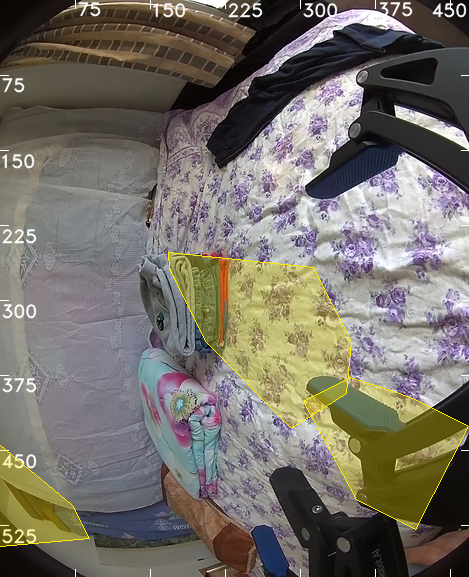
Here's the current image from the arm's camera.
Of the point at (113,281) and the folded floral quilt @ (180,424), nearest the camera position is the folded floral quilt @ (180,424).
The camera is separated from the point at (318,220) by 31.3 cm.
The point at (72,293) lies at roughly 60.6 cm from the camera.
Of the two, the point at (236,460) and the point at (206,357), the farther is the point at (206,357).
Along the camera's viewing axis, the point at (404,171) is 19.8 cm out.
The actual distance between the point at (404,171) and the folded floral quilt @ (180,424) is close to 65.1 cm.
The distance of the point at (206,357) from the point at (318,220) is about 45.6 cm.
